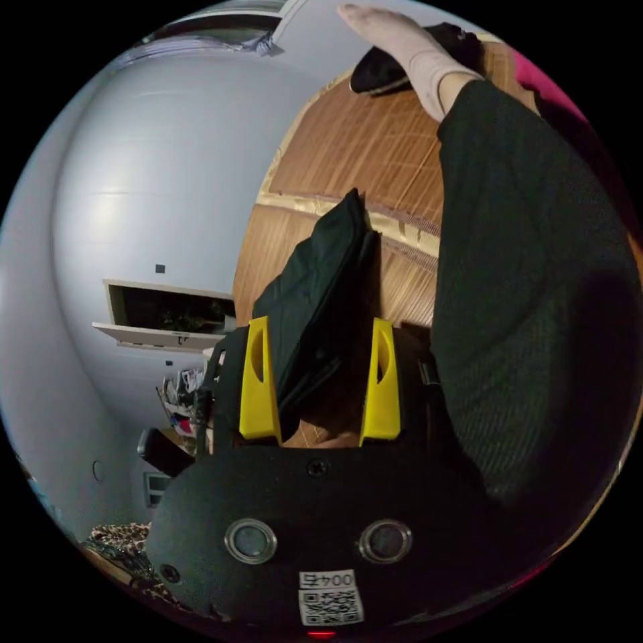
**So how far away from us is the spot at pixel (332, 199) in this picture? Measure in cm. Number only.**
39.8

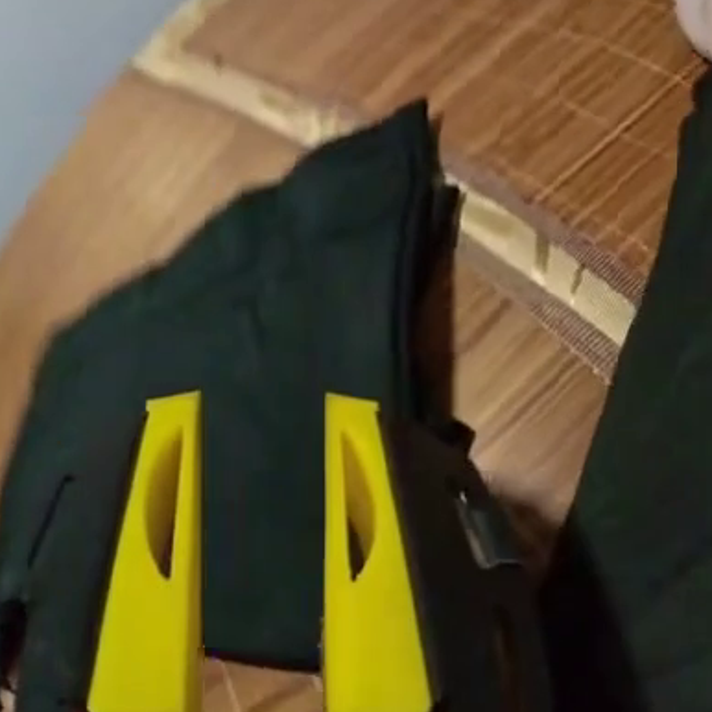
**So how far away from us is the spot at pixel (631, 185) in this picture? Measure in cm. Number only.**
31.9

